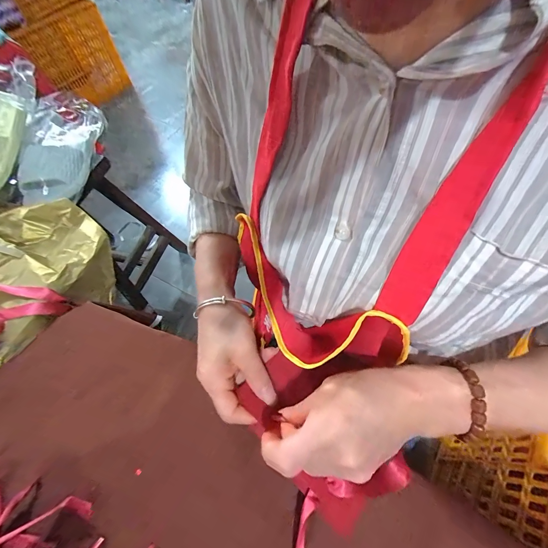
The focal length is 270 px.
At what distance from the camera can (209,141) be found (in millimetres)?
277

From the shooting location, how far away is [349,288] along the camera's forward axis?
0.196 metres

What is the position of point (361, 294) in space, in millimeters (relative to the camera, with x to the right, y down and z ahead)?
(58, 14, 183)

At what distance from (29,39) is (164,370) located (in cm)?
213.5

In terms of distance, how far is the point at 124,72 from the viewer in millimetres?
1907

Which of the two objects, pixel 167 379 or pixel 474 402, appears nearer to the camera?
pixel 474 402

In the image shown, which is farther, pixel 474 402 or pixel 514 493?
pixel 514 493

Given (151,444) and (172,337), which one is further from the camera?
(172,337)

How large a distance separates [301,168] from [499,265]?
125 mm

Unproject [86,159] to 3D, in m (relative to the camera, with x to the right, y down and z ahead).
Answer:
(-0.420, -0.256, 0.611)

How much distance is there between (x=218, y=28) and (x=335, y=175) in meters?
0.139

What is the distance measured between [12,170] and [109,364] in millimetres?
496

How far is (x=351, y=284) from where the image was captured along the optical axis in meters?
0.195

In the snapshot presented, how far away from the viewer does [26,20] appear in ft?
4.713

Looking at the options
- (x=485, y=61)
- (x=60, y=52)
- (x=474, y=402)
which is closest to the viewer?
(x=485, y=61)

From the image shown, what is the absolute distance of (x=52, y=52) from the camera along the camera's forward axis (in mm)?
1542

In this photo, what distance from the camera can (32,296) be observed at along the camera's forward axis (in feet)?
1.279

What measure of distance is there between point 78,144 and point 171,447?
2.240 feet

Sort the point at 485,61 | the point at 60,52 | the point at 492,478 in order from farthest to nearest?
the point at 60,52
the point at 492,478
the point at 485,61

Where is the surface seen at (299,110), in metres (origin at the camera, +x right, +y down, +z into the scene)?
(0.016, -0.103, 0.171)

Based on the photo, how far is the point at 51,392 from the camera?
0.989ft

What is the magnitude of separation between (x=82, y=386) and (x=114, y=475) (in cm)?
10.3

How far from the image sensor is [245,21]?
172mm
